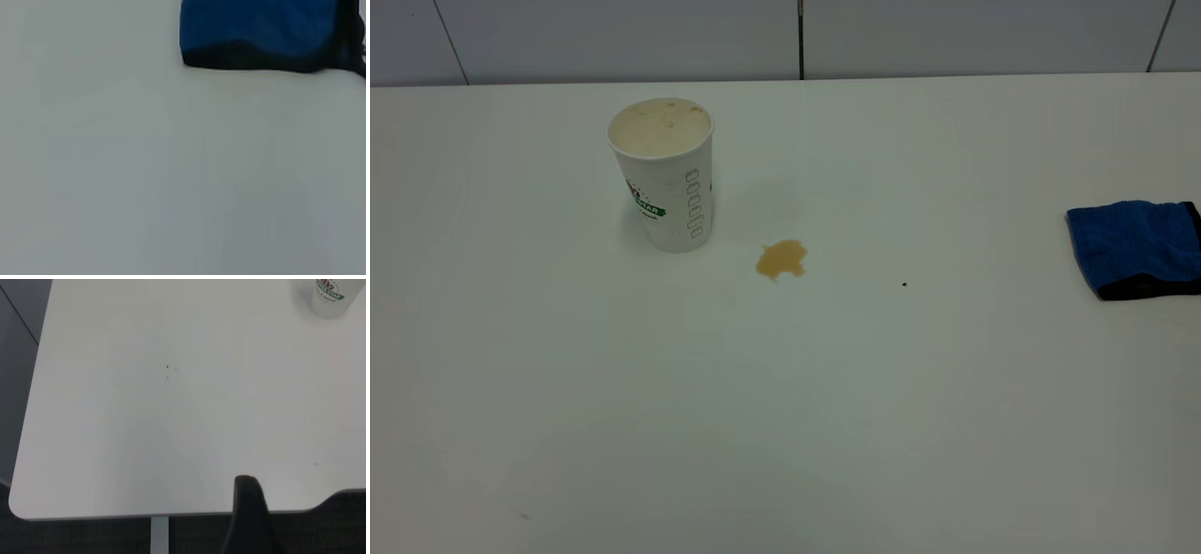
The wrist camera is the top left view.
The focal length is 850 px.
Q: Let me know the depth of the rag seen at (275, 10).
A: 23.1 inches from the camera.
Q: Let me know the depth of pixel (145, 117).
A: 21.8 inches from the camera.
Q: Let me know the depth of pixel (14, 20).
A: 23.3 inches from the camera.
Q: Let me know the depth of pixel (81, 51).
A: 22.8 inches from the camera.
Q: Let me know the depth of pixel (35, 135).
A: 21.4 inches from the camera.
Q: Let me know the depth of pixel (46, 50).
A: 22.8 inches from the camera.
